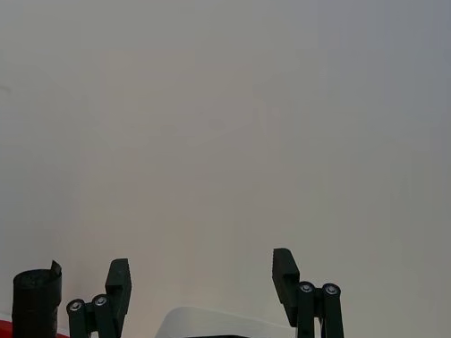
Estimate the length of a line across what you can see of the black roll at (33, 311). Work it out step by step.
Real span ≈ 4.4 cm
Endpoints: (12, 311), (56, 313)
Span in pixels = √((56 - 12)² + (313 - 311)²) = 44 px
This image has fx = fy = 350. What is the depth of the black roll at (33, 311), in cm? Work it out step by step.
Depth = focal length × real span / span in pixels = 350 × 4.4 / 44 = 35.0 cm
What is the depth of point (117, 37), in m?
0.43
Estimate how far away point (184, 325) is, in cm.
42.9
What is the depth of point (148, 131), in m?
0.45
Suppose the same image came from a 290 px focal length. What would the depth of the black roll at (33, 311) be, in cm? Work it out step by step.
Depth = focal length × real span / span in pixels = 290 × 4.4 / 44 = 29.0 cm
